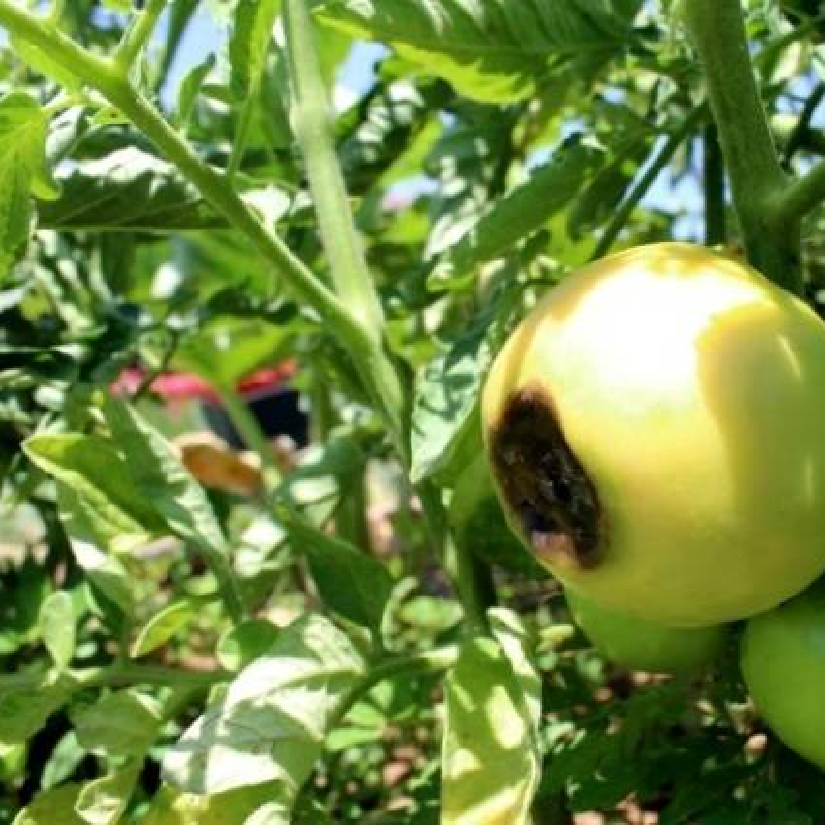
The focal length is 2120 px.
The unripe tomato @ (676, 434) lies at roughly 39.3 cm from the camera.
